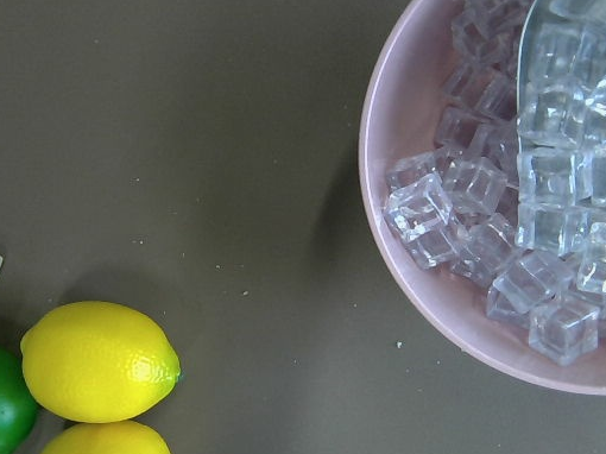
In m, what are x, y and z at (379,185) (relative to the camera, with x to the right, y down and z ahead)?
(0.035, -0.019, 0.251)

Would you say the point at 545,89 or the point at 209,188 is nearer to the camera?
the point at 545,89

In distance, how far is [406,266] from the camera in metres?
0.245

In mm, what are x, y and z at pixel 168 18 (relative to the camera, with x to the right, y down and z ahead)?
(-81, -126, 329)

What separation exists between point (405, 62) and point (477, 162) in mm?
60

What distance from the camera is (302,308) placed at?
0.335m

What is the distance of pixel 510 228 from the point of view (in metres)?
0.258

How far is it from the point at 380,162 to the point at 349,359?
13.6 cm

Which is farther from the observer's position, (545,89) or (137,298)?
(137,298)

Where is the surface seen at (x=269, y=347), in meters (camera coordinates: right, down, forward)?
(-0.021, 0.074, 0.339)

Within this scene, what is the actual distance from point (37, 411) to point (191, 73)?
0.757ft

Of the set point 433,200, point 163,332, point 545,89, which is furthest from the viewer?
point 163,332

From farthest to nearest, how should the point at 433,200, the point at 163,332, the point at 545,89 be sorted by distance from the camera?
the point at 163,332, the point at 433,200, the point at 545,89

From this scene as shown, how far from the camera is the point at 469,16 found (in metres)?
0.257

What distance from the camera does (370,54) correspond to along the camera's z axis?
318 millimetres

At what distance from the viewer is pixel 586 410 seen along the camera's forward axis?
0.322 metres

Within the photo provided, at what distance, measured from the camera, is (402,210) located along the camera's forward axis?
253 millimetres

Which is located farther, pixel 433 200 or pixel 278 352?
pixel 278 352

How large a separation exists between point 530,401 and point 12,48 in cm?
38.2

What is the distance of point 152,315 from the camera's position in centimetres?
34.5

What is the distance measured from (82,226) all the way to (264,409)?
16.2 cm

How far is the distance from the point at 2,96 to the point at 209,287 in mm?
179

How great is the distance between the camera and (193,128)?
33.3 centimetres
